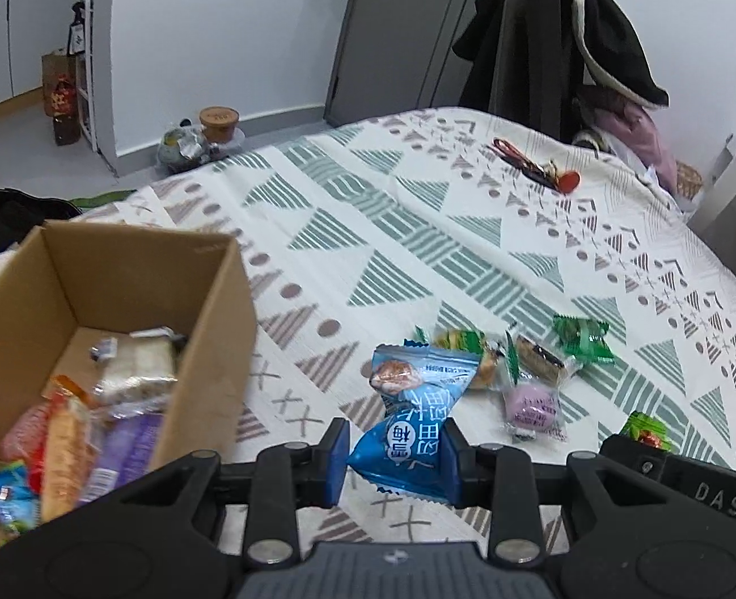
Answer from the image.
**Question:** Which object, pixel <531, 368> or pixel <219, 120>, has more distance to the camera?
(a) pixel <219, 120>
(b) pixel <531, 368>
**Answer:** a

**Question:** Give the range difference of pixel <235, 27> relative to pixel <685, 118>.
(a) 0.35 m
(b) 0.08 m
(c) 0.76 m
(d) 0.16 m
**Answer:** a

**Question:** What depth would a depth sensor at the camera report for pixel <211, 468>?
(a) 0.02 m
(b) 0.04 m
(c) 0.18 m
(d) 0.09 m
**Answer:** d

**Question:** What is the depth value of pixel <608, 137>?
(a) 0.45 m
(b) 2.03 m
(c) 1.23 m
(d) 0.75 m
**Answer:** d

**Question:** Let me know the depth of pixel <453, 152>.
(a) 2.24 m
(b) 0.30 m
(c) 0.58 m
(d) 1.14 m
**Answer:** c

